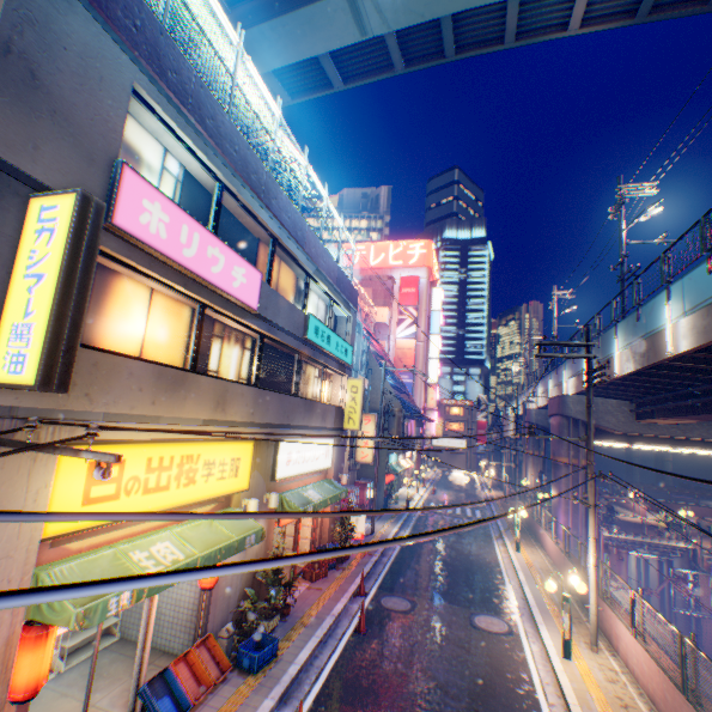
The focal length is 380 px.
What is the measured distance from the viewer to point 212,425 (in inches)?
344

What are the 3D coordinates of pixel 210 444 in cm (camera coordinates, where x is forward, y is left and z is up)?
(887, 343, -209)

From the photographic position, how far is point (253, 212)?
33.9ft

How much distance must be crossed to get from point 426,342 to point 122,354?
48.5m

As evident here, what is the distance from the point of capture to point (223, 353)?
10091mm

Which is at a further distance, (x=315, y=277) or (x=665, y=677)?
(x=315, y=277)

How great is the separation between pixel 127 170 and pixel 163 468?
542cm

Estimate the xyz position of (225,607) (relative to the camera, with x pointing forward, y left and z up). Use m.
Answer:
(9.91, 3.45, -6.63)

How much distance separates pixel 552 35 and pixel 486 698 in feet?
83.8

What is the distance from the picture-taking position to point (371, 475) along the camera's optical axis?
1160 inches

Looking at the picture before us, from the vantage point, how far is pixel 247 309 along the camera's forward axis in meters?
10.0

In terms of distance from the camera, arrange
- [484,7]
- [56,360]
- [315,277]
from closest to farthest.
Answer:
[56,360] → [315,277] → [484,7]

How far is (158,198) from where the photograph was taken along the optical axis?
6867mm

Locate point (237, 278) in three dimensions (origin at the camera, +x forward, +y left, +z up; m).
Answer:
(9.30, 2.90, 1.88)

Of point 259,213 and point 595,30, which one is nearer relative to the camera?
point 259,213

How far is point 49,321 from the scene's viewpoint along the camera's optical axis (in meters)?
4.44

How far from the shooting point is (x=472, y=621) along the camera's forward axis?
42.3ft

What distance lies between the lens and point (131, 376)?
6.56 m

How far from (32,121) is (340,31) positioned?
55.6 feet

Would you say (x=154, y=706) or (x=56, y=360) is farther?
(x=154, y=706)

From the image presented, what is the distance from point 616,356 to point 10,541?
21747 mm

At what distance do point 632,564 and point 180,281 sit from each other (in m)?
42.6

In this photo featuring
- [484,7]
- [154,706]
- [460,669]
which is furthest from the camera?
[484,7]
